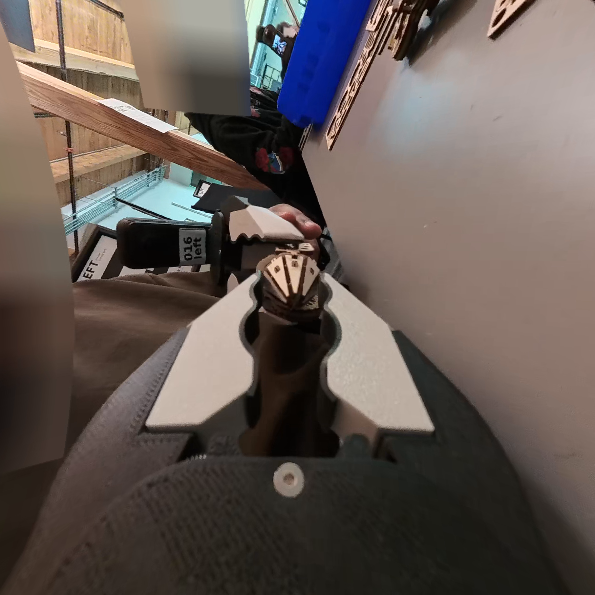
The straight-line distance between the point at (168,380) and the lettered marker board located at (94,267) is 852 millimetres.
The distance between the camera and the lettered marker board located at (94,267) comes out to 728 millimetres.
The estimated distance from the point at (410,147) to the point at (258,587) is 225 millimetres.
The photo places the point at (410,147) at a depth of 187 millimetres.
The camera is separated from the point at (546,337) by 79 millimetres.
The point at (258,587) sits 38 millimetres from the camera.
Relative to the camera, the point at (79,423) sits at a depth of 195 millimetres.
